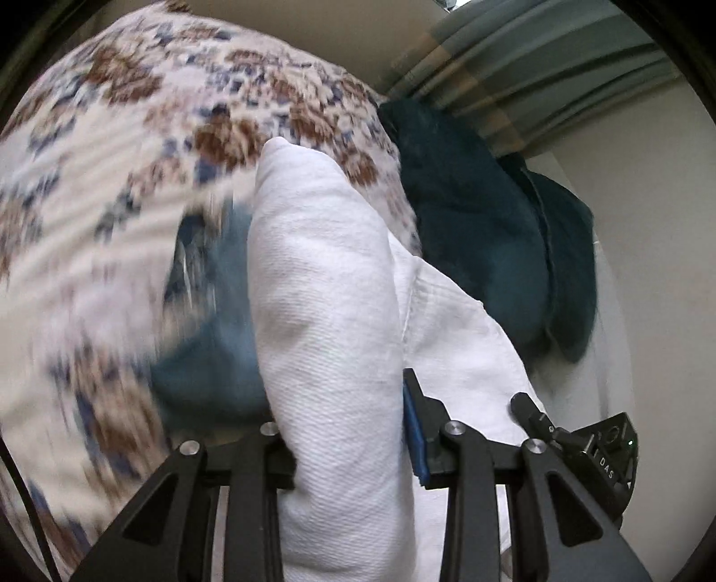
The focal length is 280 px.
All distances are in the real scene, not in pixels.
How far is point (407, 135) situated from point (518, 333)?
636 mm

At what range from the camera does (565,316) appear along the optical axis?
63.4 centimetres

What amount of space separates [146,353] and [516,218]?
2.649 feet

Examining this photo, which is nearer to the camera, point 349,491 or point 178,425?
point 349,491

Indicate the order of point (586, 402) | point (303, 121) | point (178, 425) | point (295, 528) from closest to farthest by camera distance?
point (295, 528) < point (178, 425) < point (303, 121) < point (586, 402)

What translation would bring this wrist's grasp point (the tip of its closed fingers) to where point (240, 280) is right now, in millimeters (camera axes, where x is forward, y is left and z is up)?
(103, 109, 58)

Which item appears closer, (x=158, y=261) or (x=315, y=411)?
(x=315, y=411)

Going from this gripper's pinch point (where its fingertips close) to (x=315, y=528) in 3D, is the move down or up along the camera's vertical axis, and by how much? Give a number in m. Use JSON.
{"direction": "down", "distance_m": 0.030}

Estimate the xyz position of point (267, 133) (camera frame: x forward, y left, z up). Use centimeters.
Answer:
(44.7, 18.3, 34.5)

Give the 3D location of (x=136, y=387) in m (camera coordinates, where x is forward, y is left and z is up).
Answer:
(0.231, 0.259, -0.094)

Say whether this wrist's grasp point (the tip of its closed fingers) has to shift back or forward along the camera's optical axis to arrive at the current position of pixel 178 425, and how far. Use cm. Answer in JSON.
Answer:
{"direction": "forward", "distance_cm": 12.0}

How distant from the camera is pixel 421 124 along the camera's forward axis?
0.694 meters

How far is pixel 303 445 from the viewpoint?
69mm

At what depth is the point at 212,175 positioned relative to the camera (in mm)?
360

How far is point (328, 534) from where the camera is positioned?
59 mm

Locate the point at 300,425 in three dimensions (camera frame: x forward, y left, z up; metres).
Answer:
(0.072, 0.017, -0.034)

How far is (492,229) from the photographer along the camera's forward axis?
58.8 centimetres

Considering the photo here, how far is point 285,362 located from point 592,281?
1.007 metres

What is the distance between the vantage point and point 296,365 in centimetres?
8.0

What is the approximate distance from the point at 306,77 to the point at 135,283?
700mm

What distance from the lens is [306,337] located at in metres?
0.082

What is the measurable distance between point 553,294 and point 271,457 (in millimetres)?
788

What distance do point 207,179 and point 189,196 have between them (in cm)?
4.5

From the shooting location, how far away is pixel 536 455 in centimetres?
6.1

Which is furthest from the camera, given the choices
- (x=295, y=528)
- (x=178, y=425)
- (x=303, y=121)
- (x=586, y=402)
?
(x=586, y=402)

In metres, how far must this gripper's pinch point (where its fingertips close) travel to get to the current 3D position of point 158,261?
0.319

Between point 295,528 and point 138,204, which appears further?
point 138,204
